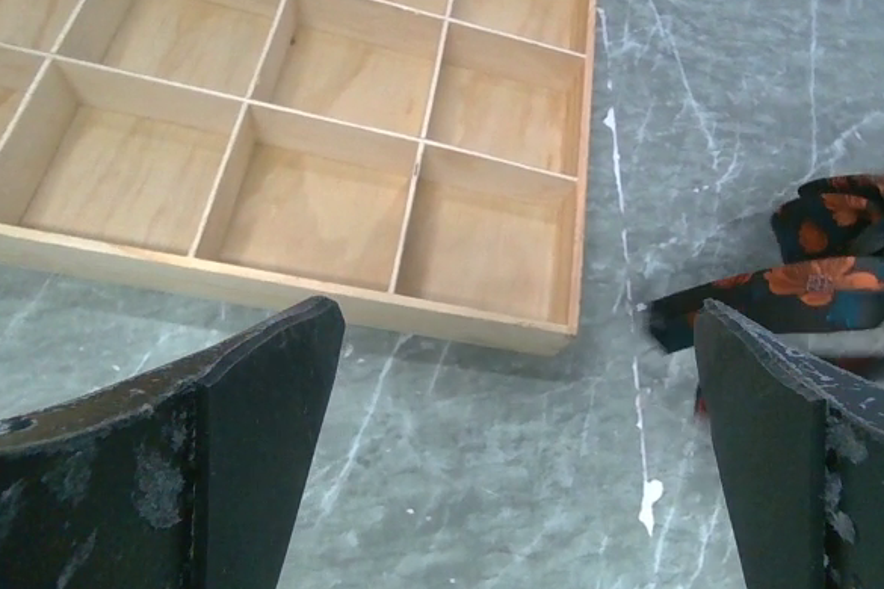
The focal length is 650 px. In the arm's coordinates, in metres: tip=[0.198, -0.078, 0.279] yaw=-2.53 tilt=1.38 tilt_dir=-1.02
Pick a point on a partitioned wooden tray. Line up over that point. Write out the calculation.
Partitioned wooden tray: pixel (215, 71)
Where the gripper would land: (384, 471)
Error right in the picture ≈ -0.148 m
Error up in the picture ≈ 0.255 m
Picture right, in the arm's axes = (cos(yaw), sin(yaw)) = (cos(-2.53), sin(-2.53)) = (-0.819, -0.574)
Picture up, in the arm's axes = (-sin(yaw), cos(yaw)) = (0.574, -0.819)
Move = error right × picture right + error up × picture up = -0.148 × (-0.819, -0.574) + 0.255 × (0.574, -0.819) = (0.268, -0.124) m
New position = tip + move = (0.198, -0.078) + (0.268, -0.124) = (0.466, -0.202) m
Length of the move = √(0.268² + (-0.124)²) = 0.295 m
Already lined up (within 0.02 m)? 0.295 ≥ 0.02, so no
